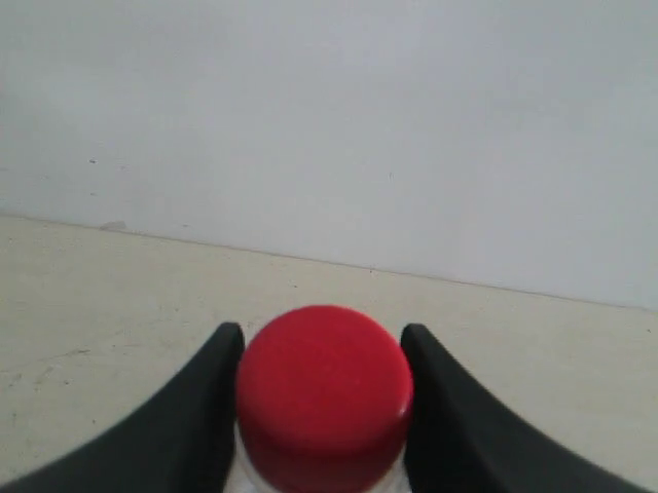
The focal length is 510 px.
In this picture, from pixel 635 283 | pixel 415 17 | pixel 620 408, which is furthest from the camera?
pixel 635 283

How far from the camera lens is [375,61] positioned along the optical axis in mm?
336

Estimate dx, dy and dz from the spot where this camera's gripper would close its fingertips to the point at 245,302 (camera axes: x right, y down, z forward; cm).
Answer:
(-6.5, 3.0, 28.6)

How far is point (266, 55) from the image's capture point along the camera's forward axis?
334mm

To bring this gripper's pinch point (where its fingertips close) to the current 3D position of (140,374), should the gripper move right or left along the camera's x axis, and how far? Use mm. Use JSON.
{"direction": "left", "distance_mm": 125}

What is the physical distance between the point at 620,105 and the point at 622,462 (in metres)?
0.243

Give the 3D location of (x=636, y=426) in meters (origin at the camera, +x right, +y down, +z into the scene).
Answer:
(0.224, 0.146, 0.370)

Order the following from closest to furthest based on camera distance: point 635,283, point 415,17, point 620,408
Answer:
1. point 415,17
2. point 620,408
3. point 635,283

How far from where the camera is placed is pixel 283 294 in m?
0.420

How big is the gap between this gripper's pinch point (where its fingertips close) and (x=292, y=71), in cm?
26.0

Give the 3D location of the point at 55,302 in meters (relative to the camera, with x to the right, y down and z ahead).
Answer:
(-0.201, 0.057, 0.377)

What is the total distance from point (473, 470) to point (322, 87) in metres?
0.307

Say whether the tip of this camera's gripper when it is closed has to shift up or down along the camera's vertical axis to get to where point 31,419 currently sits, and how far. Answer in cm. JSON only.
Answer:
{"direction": "down", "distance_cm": 8.5}

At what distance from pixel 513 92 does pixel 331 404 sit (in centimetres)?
31.4

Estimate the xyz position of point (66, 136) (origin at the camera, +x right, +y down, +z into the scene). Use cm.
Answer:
(-19.1, -6.5, 37.4)

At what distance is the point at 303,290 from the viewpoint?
0.428 meters

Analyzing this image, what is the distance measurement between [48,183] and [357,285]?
263 mm

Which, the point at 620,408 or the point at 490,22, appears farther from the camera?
the point at 620,408

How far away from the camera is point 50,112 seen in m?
0.360

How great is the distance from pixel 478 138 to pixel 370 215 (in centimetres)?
10.5

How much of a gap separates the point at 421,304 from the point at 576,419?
0.139 m

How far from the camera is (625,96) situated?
346mm

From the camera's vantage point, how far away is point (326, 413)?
0.287ft

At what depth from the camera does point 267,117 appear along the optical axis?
1.191 feet

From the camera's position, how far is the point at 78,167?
1.292ft

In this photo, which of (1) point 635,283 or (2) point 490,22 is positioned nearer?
(2) point 490,22
